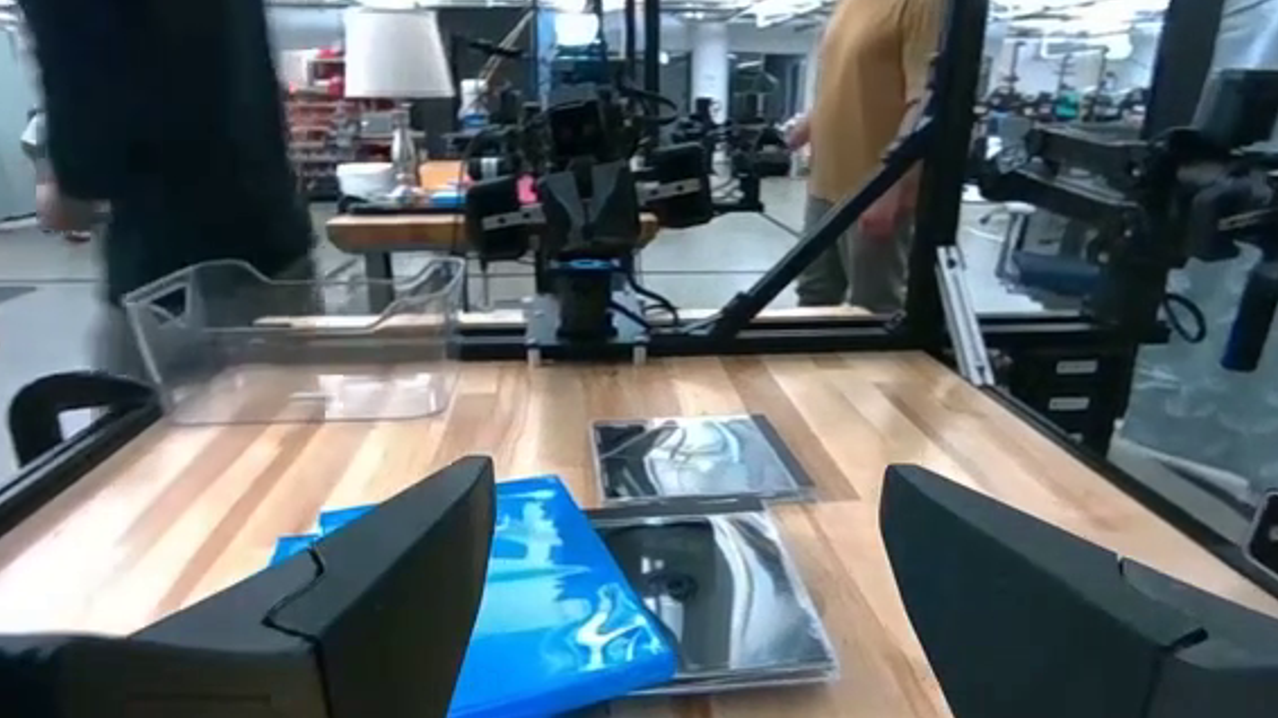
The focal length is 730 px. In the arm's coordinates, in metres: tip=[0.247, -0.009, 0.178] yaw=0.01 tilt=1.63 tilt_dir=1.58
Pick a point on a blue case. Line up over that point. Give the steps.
Blue case: pixel (570, 646)
Spot straight below the gripper: below the image
Offset right in the image ≈ -0.040 m
Offset up in the image ≈ 0.149 m
Image right, in the arm's axes = (cos(yaw), sin(yaw)) = (cos(0.01), sin(0.01)) = (1.000, 0.010)
Image up, in the arm's axes = (-sin(yaw), cos(yaw)) = (-0.010, 1.000)
Move = offset right × image right + offset up × image up = -0.040 × (1.000, 0.010) + 0.149 × (-0.010, 1.000) = (-0.041, 0.149) m
Target = tip + move = (0.247, -0.009) + (-0.041, 0.149) = (0.206, 0.140) m
Length of the move = √((-0.041)² + 0.149²) = 0.155 m
Lined up before moving (within 0.02 m)? 0.155 ≥ 0.02, so no
